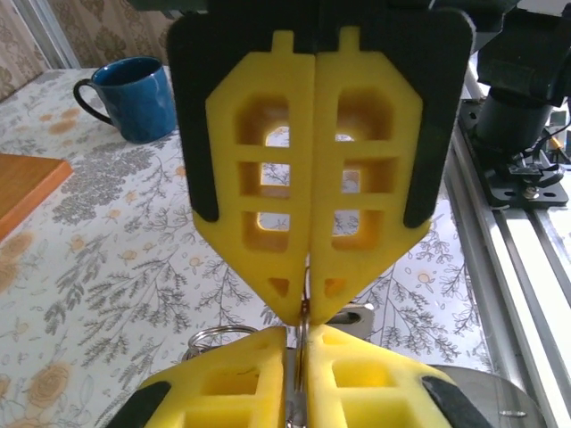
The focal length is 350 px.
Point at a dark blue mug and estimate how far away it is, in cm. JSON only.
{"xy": [131, 85], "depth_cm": 40.5}
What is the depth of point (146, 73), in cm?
46.6
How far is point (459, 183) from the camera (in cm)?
36.9
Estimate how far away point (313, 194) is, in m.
0.071
